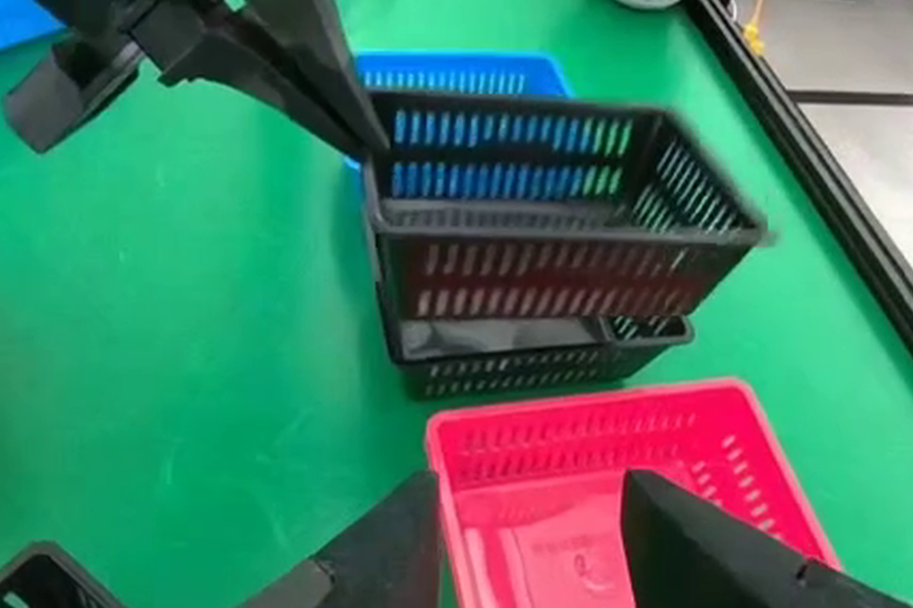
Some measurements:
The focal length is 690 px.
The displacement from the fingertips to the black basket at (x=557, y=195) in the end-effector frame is 35mm to the right, 23mm up and 253mm forward.
